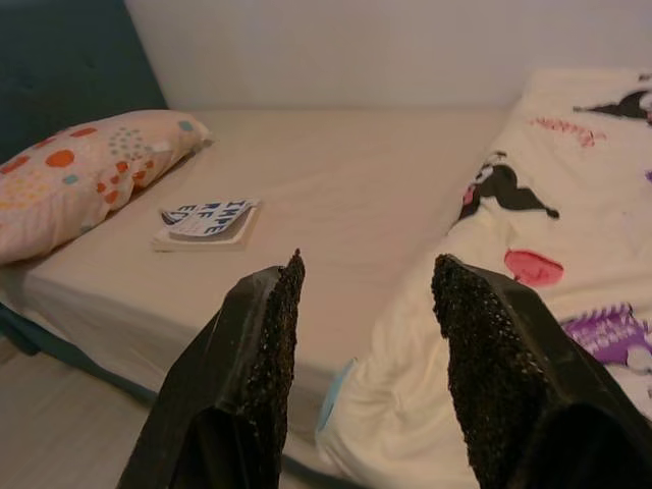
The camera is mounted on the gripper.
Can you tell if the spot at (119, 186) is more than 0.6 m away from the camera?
Yep.
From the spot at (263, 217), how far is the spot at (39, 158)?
About 55.8 cm.
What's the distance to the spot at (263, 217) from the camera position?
About 85.7 cm.
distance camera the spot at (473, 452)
About 8.0 cm.
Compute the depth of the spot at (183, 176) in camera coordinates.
About 108.1 cm.
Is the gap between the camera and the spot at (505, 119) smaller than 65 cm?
Nope.
